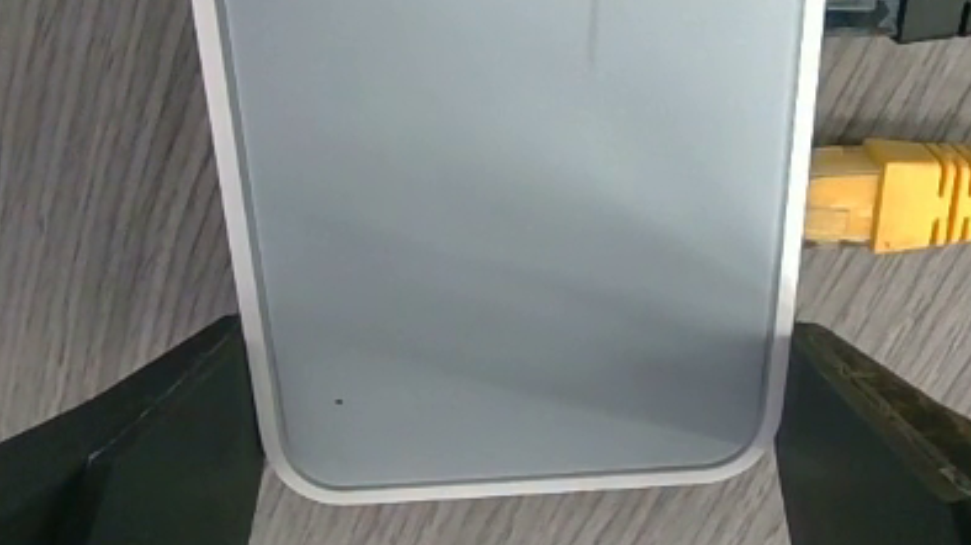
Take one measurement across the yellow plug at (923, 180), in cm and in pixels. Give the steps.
True size ≈ 1.4 cm
Edges: (920, 247), (926, 144)
Size in pixels = √((926 - 920)² + (247 - 144)²) = 103 px
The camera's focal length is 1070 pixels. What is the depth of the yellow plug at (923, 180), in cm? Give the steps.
Depth = focal length · true size / size in pixels = 1070 · 1.4 / 103 = 14.5 cm
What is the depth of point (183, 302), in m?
0.15
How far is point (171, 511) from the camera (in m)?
0.11
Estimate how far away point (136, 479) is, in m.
0.10
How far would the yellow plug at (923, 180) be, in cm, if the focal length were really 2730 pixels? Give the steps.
Depth = focal length · true size / size in pixels = 2730 · 1.4 / 103 = 37.1 cm
